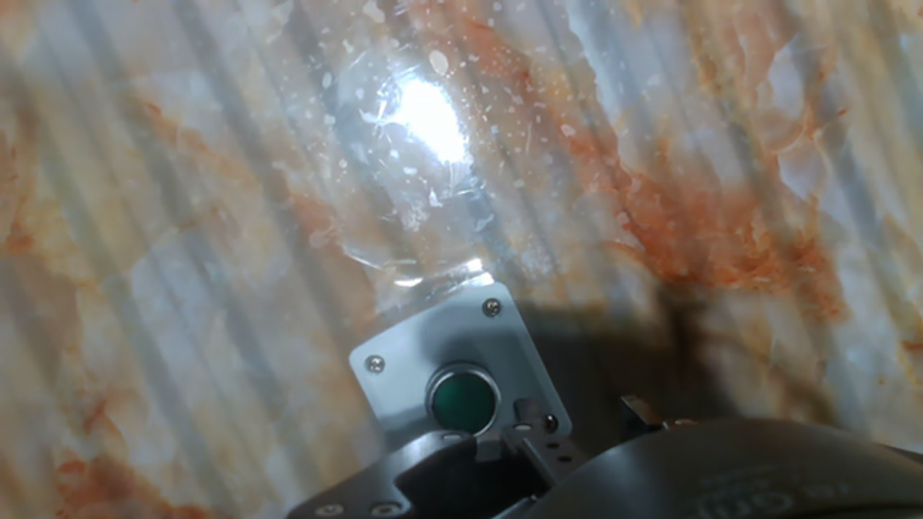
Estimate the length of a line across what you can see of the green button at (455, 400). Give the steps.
Real span ≈ 2.4 cm
Opposite edges: (433, 397), (494, 407)
Apparent span = sqrt((494 - 433)^2 + (407 - 397)^2) = 62 px
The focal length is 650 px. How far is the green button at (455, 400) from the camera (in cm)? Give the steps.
Distance from the camera = focal length * real span / apparent span = 650 * 2.4 / 62 = 25.2 cm
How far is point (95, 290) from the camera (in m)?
0.322
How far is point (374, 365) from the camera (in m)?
0.258
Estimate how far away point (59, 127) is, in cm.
31.5
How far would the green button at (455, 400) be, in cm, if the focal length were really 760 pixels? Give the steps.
Distance from the camera = focal length * real span / apparent span = 760 * 2.4 / 62 = 29.4 cm
